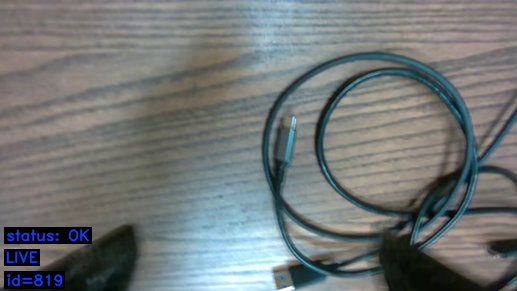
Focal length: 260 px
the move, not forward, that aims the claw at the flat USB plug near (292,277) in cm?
3 cm to the right and 11 cm down, then it's aligned.

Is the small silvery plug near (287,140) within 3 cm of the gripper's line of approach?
yes

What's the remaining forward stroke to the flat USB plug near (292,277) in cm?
Close to 6 cm.

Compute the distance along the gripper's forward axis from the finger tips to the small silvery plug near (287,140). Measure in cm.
Roughly 8 cm ahead of the tips.

